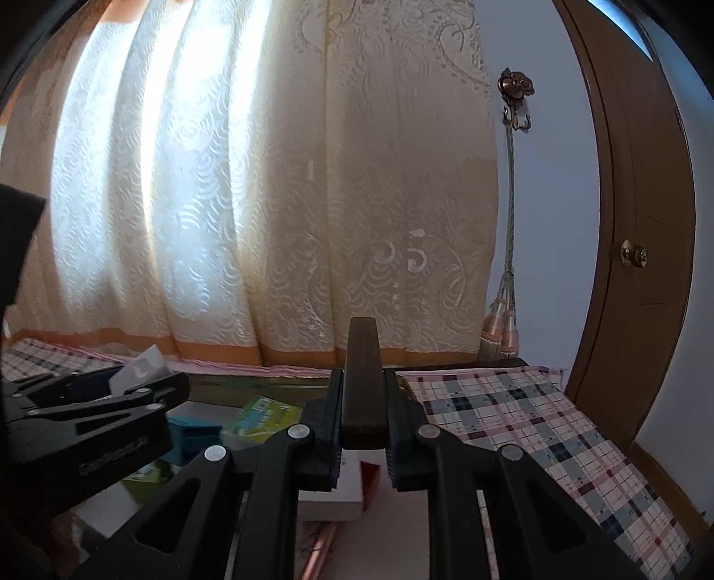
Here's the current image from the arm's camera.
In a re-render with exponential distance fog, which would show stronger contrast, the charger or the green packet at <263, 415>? the charger
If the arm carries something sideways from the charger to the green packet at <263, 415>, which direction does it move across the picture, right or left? right
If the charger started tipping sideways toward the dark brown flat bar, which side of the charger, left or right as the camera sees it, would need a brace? right
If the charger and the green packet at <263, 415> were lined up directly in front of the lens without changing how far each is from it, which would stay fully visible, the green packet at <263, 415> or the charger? the charger
